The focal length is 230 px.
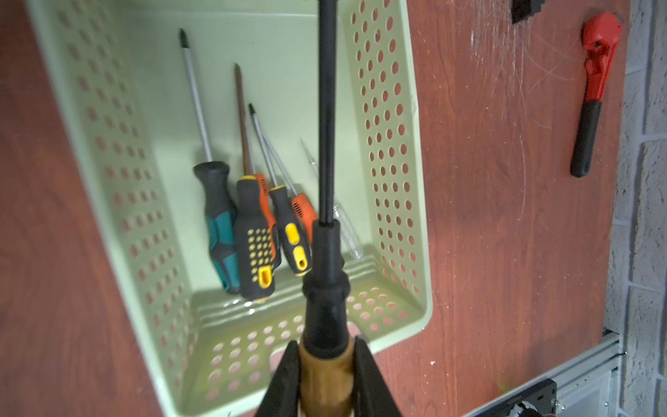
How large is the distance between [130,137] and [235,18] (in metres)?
0.133

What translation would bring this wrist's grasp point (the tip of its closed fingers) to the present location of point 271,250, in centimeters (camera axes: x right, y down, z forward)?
(-5.0, -1.9, 10.6)

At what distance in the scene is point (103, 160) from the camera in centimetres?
13.2

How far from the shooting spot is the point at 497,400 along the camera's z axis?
0.388 meters

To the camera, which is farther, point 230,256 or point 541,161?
point 541,161

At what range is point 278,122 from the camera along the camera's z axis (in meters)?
0.230

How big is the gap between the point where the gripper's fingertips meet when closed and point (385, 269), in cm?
17.8

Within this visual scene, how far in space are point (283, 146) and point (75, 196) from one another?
0.172 meters

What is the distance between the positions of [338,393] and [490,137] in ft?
1.179

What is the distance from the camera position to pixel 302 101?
0.234m

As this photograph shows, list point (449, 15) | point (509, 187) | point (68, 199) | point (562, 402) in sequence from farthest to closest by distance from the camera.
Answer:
1. point (562, 402)
2. point (509, 187)
3. point (449, 15)
4. point (68, 199)

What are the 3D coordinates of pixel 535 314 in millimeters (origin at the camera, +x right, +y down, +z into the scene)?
(346, 164, 393)

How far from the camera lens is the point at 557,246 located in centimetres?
39.1

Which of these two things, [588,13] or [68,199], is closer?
[68,199]

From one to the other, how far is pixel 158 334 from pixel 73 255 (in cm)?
11.6

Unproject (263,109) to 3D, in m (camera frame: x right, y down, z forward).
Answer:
(-0.064, -0.091, 0.224)

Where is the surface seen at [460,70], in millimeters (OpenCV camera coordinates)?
(163, -165, 292)

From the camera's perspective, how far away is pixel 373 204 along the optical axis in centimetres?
25.9

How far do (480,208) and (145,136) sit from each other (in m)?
0.390

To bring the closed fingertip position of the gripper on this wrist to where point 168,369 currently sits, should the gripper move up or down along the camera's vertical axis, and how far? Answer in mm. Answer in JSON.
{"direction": "down", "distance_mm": 48}

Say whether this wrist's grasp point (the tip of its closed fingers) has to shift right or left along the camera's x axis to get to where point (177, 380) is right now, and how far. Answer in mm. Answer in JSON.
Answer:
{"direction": "left", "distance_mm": 106}

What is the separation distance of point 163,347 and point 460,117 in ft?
1.214

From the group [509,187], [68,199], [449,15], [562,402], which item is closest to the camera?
[68,199]

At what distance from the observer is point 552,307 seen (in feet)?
1.335

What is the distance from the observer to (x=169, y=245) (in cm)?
19.2

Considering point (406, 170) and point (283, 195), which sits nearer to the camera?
point (406, 170)

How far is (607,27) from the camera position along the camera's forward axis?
340 mm
